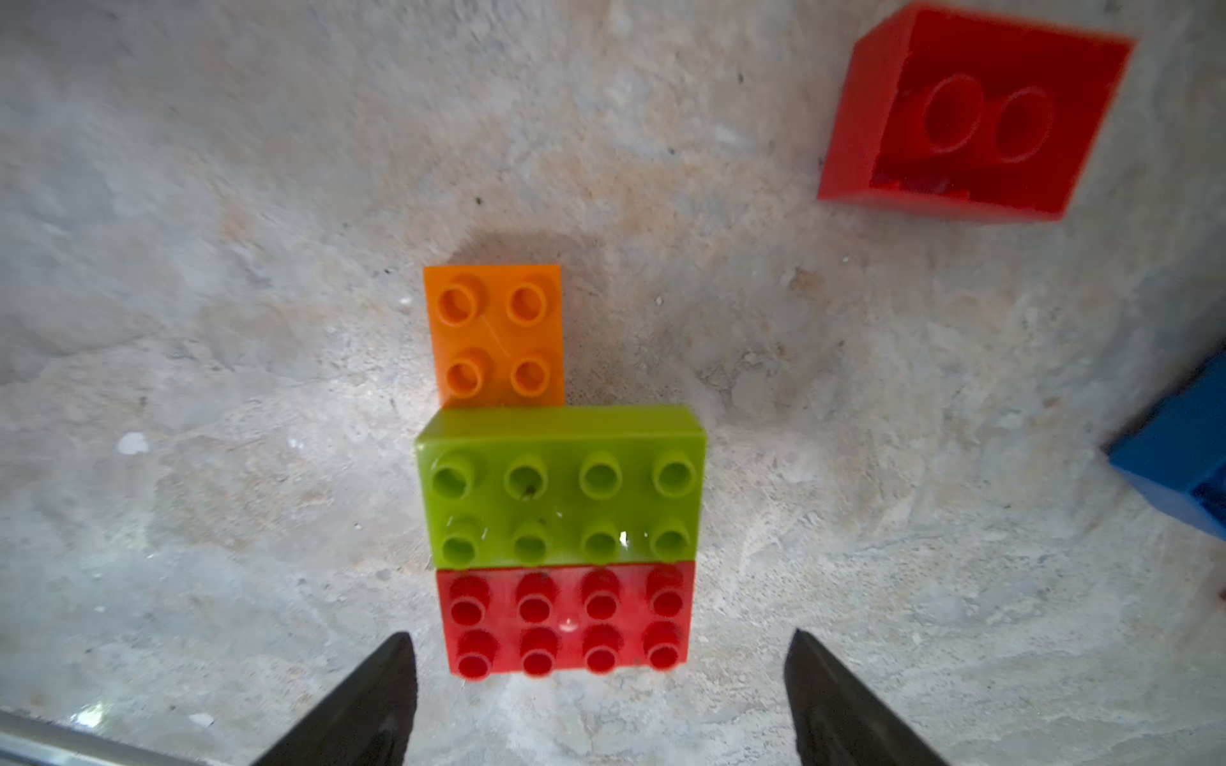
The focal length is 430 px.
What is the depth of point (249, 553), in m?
0.142
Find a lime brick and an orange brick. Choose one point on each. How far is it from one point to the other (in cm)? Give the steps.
Lime brick: at (560, 491), depth ≈ 9.8 cm
Orange brick: at (494, 330), depth ≈ 10.3 cm
Gap in the image plane ≈ 3.8 cm
Depth gap = 10.3 − 9.8 = 0.5 cm
Total distance = √(gap in the image plane² + depth gap²) = √(3.8² + 0.5²) = 3.8 cm
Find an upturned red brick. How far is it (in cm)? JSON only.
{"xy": [968, 113], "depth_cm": 9.2}
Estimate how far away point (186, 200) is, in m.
0.110
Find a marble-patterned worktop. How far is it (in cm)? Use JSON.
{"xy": [199, 265], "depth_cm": 11.4}
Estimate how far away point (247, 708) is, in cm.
16.4
